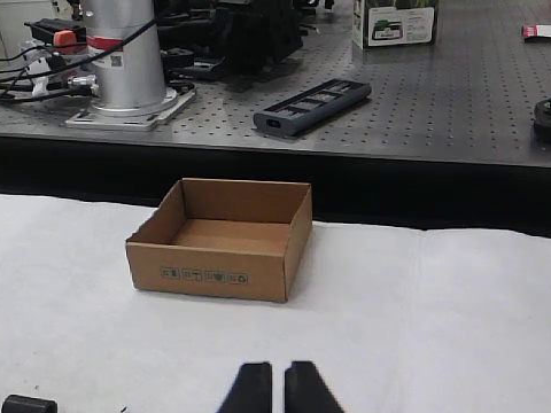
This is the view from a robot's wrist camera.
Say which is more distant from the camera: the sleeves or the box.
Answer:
box
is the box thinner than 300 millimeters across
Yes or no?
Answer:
Yes
